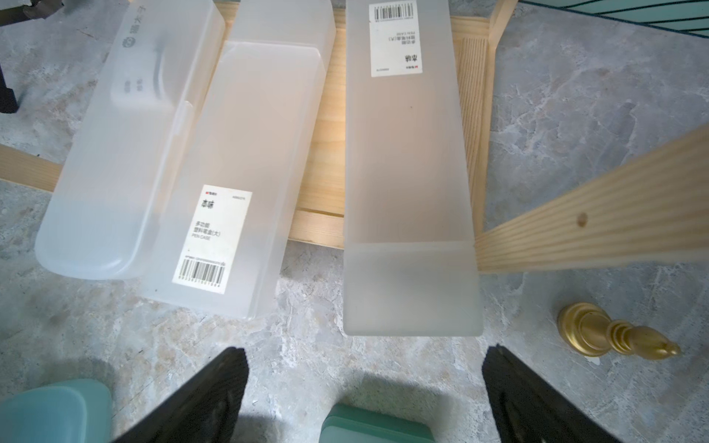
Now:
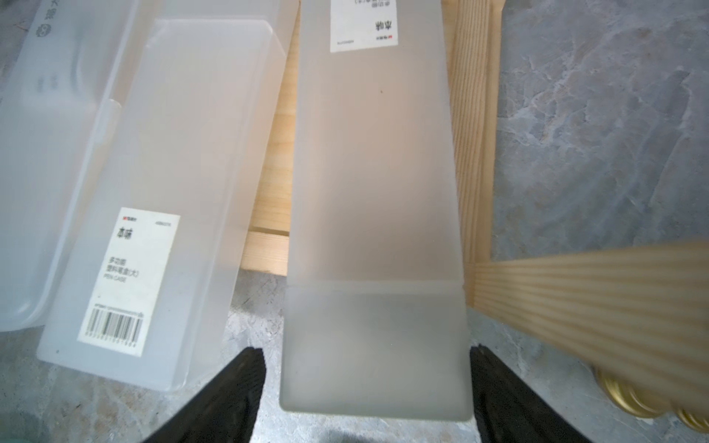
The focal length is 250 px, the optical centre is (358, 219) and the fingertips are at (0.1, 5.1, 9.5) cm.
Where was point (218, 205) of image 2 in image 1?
[280, 185]
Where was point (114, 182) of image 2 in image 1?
[198, 165]
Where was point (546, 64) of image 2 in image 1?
[529, 92]
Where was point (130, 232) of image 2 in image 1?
[212, 203]
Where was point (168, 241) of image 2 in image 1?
[243, 211]
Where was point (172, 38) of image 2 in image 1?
[240, 56]
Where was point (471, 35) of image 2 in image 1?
[472, 67]
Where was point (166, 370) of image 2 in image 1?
[243, 305]
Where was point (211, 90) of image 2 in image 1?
[273, 98]
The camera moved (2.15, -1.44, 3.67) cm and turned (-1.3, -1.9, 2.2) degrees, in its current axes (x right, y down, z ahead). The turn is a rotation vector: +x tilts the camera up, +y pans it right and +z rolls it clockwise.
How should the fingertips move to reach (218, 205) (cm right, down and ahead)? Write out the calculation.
Same point in image 1: (280, 185)
Lens distortion: small
With the camera's turn undone = (280, 185) rotated by (1.3, 1.9, -2.2) degrees = (287, 182)
Shift in x = 287 - 218 = 69 px
Pixels from centre = 287 - 358 = -71 px
Depth = (focal length × move right - pixels from centre × move ahead) / shift = (250 × 2.15 - (-71) × 3.67) / 69 = (537.5 - (-260.57)) / 69 = 798.07 / 69 = 11.6 cm
Right of the camera = (x - centre x) × depth / focal length = (218 - 358) × 11.6 / 250 = -6.5 cm
Down from the camera = (y - centre y) × depth / focal length = (205 - 219) × 11.6 / 250 = -0.6 cm
Offset = (right, down, depth) - fingertips = (-6.5, -0.6, 11.6) - (0.1, 5.1, 9.5) = (-6.6, -5.7, 2.1) cm
Between the fingers? no
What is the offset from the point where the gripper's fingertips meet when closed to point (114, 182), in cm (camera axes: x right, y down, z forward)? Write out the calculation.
Same point in image 1: (198, 165)
Lens distortion: small
With the camera's turn undone = (198, 165) rotated by (1.3, 1.9, -2.2) degrees = (207, 166)
Shift in x = 207 - 114 = 93 px
Pixels from centre = 207 - 358 = -151 px
Depth = (focal length × move right - pixels from centre × move ahead) / shift = (250 × 2.15 - (-151) × 3.67) / 93 = (537.5 - (-554.17)) / 93 = 1091.67 / 93 = 11.7 cm
Right of the camera ≈ -11.5 cm
Down from the camera ≈ -1.6 cm
Offset = (right, down, depth) - fingertips = (-11.5, -1.6, 11.7) - (0.1, 5.1, 9.5) = (-11.6, -6.7, 2.2) cm
Between the fingers? no
